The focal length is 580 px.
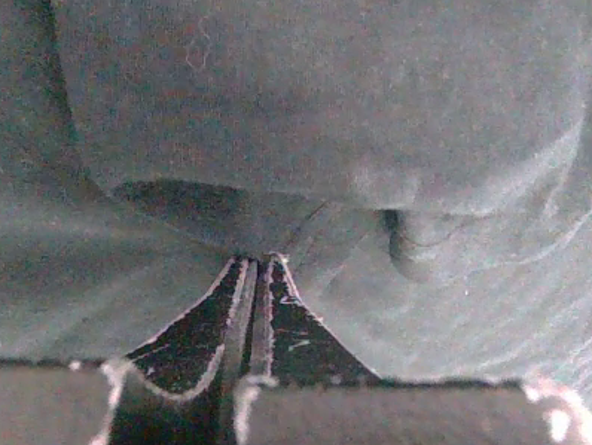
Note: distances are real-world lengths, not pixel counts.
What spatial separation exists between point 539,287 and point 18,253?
0.213 m

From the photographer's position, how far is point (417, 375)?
0.262 metres

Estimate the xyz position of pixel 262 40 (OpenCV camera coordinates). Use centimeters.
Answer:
(-0.7, -3.7, 11.8)

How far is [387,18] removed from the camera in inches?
5.06

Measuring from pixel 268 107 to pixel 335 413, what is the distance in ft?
0.322

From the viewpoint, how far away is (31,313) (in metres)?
0.148

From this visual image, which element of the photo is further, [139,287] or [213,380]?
[139,287]

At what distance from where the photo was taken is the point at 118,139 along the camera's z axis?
11.9cm

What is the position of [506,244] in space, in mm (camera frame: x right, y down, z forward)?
(73, 8, 203)

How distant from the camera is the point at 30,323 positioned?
15.0cm

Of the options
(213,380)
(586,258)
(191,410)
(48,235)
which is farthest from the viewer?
(586,258)

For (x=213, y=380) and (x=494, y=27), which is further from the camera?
(x=494, y=27)

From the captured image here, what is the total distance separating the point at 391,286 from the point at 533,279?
8.0cm

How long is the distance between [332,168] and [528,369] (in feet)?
0.784

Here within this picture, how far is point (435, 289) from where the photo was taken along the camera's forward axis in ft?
0.727

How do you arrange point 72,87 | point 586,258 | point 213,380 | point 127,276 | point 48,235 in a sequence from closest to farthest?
point 213,380
point 72,87
point 48,235
point 127,276
point 586,258

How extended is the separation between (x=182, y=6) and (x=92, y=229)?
0.059 meters

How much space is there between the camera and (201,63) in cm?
11.6

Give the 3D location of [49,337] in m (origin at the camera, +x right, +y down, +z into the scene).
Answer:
(-0.067, 0.031, 0.158)

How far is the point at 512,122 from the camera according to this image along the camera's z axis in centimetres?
15.3

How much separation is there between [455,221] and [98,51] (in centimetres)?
10.7

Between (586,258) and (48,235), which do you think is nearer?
(48,235)

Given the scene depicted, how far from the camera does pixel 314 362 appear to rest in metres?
0.081
